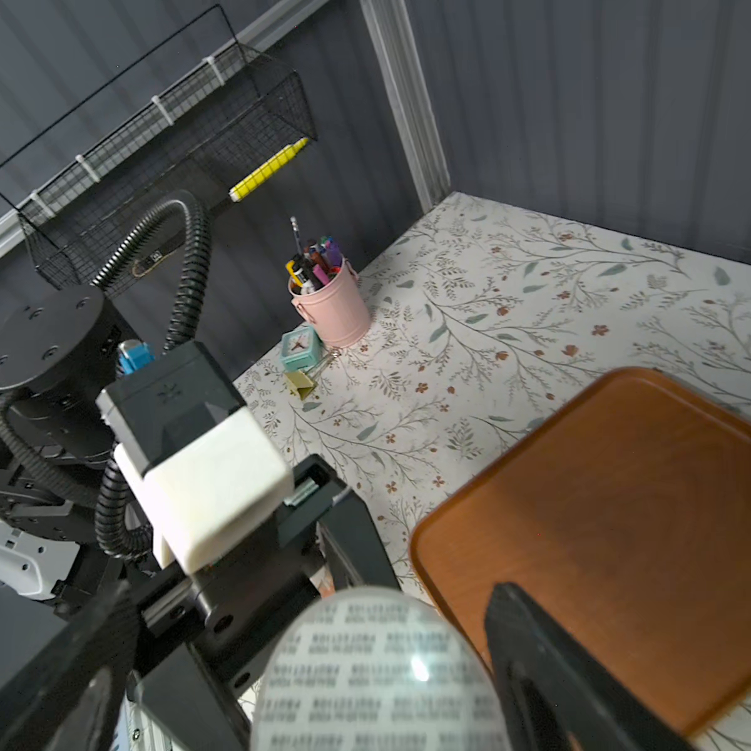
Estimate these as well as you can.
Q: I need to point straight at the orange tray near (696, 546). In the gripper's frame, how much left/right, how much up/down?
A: Move the gripper 11.7 in to the right and 7.0 in down.
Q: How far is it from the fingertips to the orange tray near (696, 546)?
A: The orange tray near (696, 546) is 15.3 in away.
